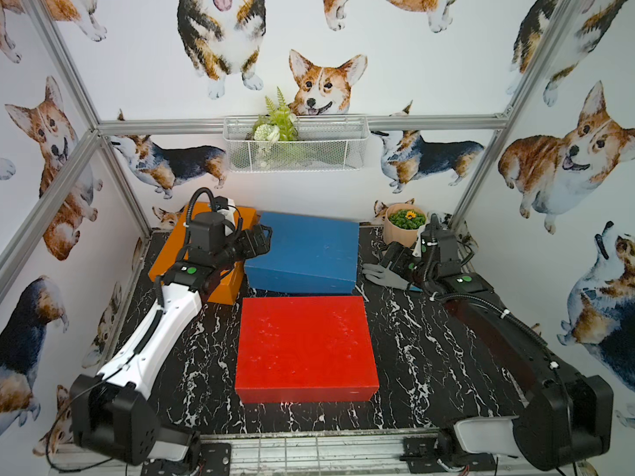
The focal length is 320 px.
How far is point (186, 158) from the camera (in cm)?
104.7
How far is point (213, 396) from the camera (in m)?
0.851
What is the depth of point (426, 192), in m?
1.165
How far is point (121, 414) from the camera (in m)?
0.400
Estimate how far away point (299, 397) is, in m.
0.841
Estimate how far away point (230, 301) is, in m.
1.000
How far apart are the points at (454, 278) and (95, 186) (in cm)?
97.1
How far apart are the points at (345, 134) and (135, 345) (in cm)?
79.8
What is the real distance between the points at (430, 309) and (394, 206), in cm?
38.0
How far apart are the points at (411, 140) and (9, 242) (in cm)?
106.9
